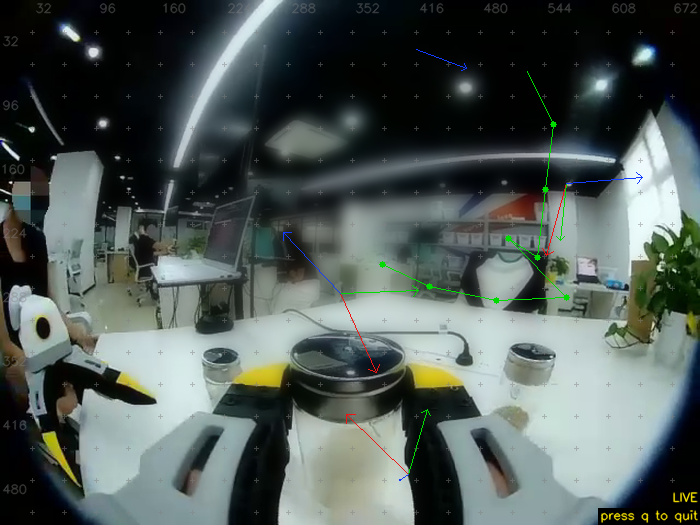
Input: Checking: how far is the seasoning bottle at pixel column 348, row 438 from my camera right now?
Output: Roughly 0.08 meters
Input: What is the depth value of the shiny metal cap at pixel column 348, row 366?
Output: Roughly 0.09 meters
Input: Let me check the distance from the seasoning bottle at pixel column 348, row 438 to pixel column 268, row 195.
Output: Roughly 2.00 meters
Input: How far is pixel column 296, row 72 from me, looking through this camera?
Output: Roughly 1.83 meters
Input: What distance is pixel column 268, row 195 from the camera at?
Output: Roughly 1.85 meters
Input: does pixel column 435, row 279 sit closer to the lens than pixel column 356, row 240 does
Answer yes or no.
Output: Yes
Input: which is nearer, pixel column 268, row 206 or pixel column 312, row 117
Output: Pixel column 268, row 206
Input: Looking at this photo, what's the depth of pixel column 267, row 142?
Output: Roughly 2.88 meters
